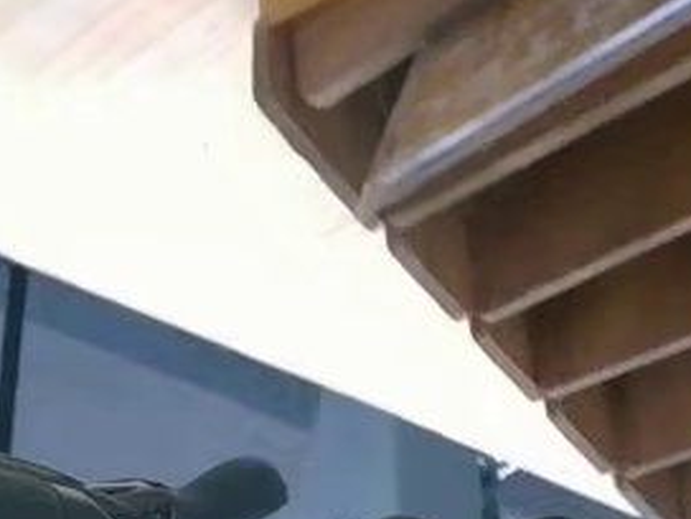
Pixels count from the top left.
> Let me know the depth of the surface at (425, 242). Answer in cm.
20.2 centimetres
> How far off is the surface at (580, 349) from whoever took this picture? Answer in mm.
211 millimetres
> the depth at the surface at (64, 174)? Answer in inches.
11.8 inches
